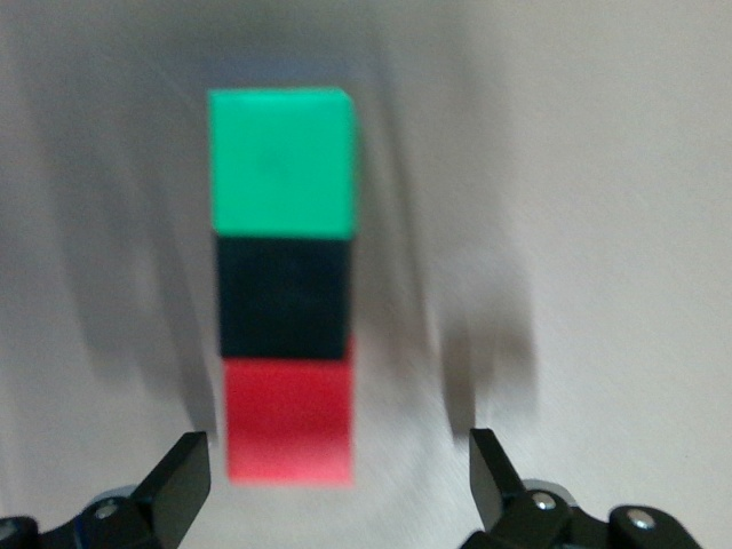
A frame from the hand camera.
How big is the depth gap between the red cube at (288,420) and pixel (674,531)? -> ~0.03 metres
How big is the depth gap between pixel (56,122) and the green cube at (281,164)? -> ~0.04 metres
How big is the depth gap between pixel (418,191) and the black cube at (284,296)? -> ~0.03 metres
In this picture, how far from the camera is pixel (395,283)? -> ~0.15 metres
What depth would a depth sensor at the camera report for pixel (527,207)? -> ~0.15 metres
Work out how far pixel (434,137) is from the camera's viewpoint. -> ~0.14 metres
